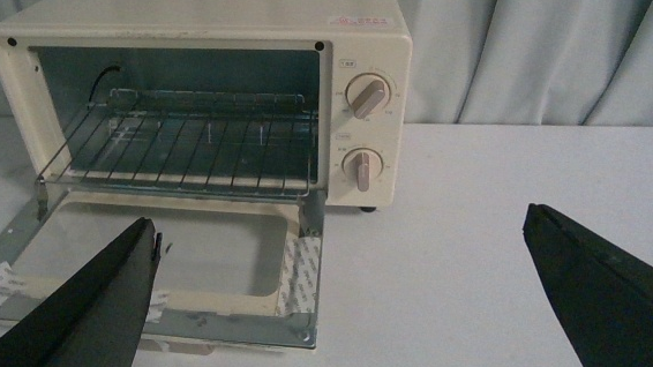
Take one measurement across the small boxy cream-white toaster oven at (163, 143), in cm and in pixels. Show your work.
Physical size ~ 35.2 cm
Edge pixels: (18, 126), (395, 172)
Apparent size = sqrt((395 - 18)**2 + (172 - 126)**2) = 380 px
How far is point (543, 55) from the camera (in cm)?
55.7
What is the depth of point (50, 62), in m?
0.41
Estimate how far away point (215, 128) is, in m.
0.55
